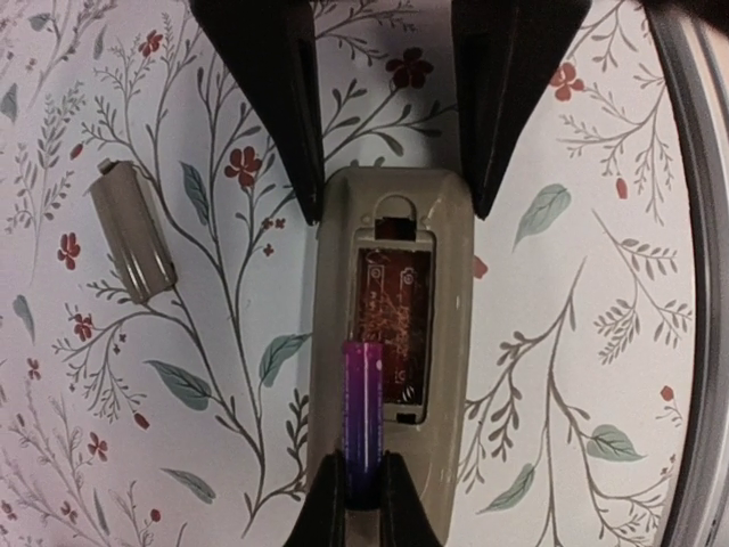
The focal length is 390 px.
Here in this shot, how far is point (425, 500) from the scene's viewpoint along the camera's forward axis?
0.11m

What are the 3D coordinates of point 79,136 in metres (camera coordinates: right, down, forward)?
(-0.137, -0.064, 0.147)

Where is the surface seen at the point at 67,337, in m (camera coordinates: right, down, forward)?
(-0.137, 0.032, 0.144)

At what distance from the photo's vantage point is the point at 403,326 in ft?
0.38

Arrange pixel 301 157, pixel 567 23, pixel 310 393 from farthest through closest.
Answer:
pixel 310 393 > pixel 301 157 > pixel 567 23

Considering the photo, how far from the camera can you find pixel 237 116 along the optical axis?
0.14 meters

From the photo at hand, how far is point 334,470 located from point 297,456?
0.203 feet

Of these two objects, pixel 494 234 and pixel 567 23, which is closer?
pixel 567 23

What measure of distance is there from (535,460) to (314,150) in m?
0.14

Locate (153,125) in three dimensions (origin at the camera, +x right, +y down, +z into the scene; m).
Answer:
(-0.090, -0.061, 0.143)

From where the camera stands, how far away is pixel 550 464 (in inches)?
4.96

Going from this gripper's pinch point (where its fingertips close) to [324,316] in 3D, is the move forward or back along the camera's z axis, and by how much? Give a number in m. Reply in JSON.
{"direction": "forward", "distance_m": 0.025}

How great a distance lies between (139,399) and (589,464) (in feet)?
0.62

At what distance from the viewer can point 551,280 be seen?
12.9 cm

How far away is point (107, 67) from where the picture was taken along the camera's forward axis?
0.15m

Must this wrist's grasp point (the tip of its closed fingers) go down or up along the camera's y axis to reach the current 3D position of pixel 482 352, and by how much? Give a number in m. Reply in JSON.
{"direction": "up", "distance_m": 0.022}

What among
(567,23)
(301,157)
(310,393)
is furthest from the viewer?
(310,393)

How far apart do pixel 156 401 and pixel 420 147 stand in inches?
5.69

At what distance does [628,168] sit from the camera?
127 mm

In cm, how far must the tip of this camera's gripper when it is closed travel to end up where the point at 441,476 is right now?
3.3

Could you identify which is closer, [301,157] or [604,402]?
[301,157]

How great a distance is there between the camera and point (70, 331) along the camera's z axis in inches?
5.68

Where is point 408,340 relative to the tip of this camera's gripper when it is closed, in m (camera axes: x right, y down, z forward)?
(0.014, -0.030, 0.021)

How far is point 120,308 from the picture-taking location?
14.2 centimetres

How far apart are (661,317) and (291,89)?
0.511 feet

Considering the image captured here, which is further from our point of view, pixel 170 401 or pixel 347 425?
pixel 170 401

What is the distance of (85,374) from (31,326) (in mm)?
46
